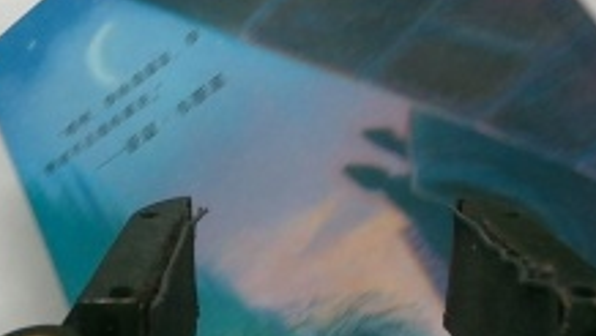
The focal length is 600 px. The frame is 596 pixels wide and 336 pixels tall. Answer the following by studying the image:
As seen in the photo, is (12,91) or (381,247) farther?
(12,91)

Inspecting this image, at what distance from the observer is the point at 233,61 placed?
0.598ft

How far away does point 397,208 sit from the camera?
0.160 meters

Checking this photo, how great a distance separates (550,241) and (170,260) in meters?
0.053

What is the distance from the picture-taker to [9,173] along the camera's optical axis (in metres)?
0.248

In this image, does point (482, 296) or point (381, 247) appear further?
point (381, 247)

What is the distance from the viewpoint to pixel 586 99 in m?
0.156

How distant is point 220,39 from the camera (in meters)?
0.185

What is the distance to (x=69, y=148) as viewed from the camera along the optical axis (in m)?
0.188

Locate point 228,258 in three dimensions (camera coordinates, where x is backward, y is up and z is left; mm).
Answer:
(-167, -26, 20)

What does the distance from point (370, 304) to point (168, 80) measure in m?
0.092

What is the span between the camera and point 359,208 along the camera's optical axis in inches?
6.38

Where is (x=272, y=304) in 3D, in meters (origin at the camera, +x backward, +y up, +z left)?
(-0.160, -0.037, 0.007)

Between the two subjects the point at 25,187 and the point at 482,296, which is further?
the point at 25,187

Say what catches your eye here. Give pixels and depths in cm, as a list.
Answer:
- cover (313, 105): 17.4 cm

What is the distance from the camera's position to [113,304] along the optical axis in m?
0.069

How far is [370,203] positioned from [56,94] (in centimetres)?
11.1

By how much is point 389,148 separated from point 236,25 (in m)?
0.062
